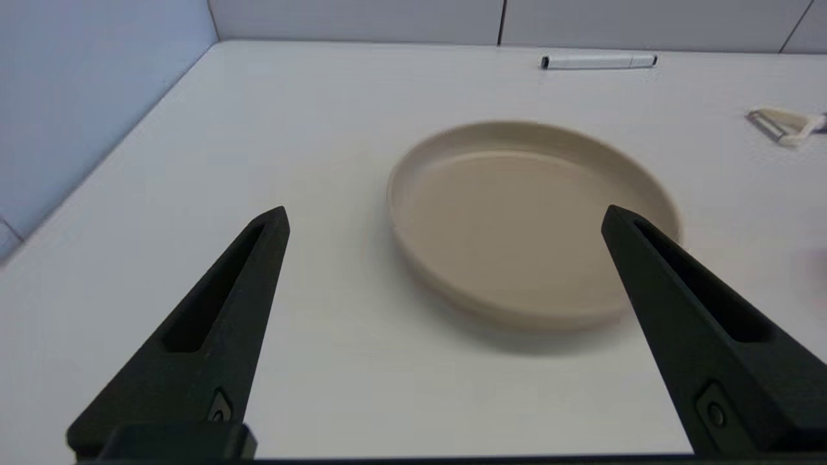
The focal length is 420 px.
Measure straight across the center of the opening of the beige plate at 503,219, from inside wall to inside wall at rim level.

8.1 inches

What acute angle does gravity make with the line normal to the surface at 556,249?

2°

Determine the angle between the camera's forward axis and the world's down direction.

46°

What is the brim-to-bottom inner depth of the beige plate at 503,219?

1.0 inches

